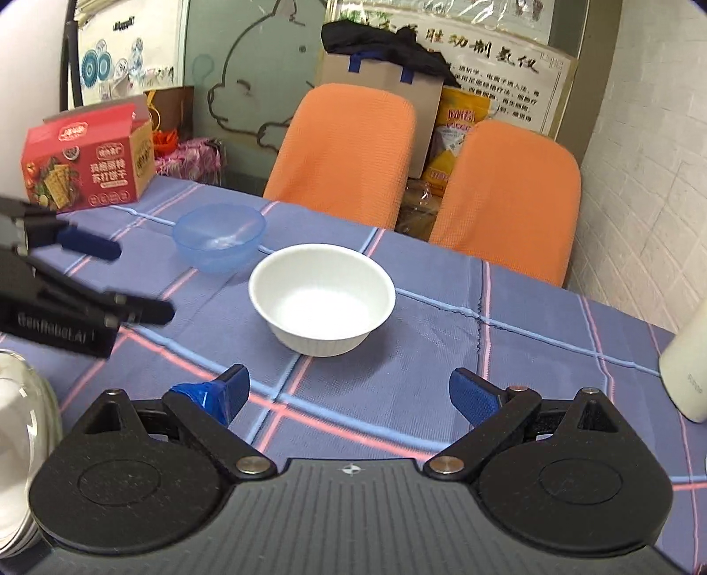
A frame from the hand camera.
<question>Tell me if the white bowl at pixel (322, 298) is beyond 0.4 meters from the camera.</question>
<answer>no</answer>
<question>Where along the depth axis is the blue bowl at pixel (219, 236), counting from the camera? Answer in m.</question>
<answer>roughly 0.366 meters</answer>
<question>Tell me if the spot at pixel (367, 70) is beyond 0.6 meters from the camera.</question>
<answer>yes</answer>
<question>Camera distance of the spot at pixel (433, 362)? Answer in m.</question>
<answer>roughly 0.274 meters</answer>
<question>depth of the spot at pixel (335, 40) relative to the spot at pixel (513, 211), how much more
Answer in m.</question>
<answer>roughly 0.130 meters</answer>
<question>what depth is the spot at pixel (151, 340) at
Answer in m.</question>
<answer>roughly 0.245 meters</answer>
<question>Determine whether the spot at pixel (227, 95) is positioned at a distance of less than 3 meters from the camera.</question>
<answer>yes</answer>
